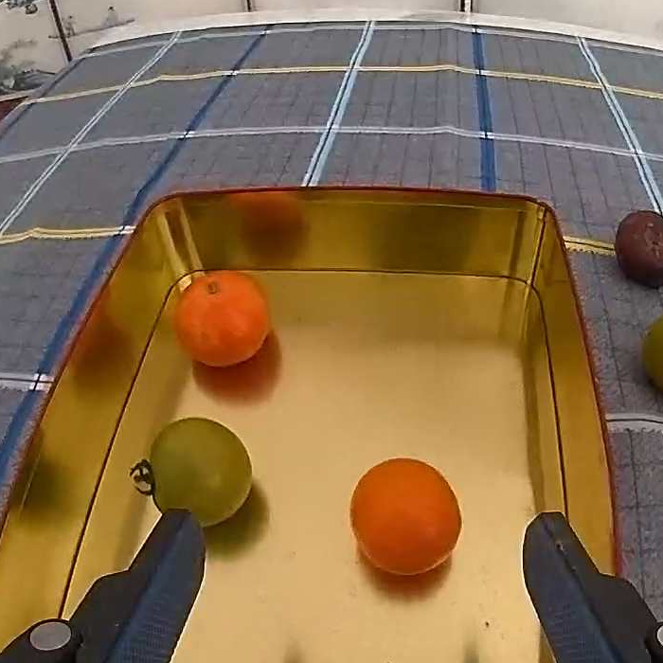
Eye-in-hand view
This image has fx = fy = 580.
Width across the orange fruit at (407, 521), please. 3.2 centimetres
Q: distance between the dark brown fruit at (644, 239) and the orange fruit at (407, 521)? 18.3 centimetres
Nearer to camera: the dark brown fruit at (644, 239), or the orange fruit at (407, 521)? The orange fruit
